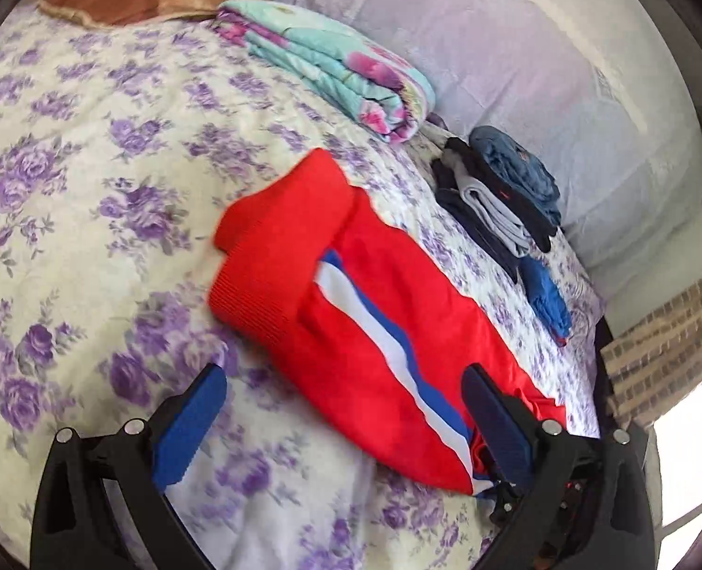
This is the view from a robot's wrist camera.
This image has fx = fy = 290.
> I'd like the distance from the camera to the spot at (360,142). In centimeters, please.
34.5cm
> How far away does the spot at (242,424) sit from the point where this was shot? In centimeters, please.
9.7cm
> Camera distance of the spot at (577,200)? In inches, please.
27.3in
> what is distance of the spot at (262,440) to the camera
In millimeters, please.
99mm
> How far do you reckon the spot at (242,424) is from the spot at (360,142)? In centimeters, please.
35.0cm
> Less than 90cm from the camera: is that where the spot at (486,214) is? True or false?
true
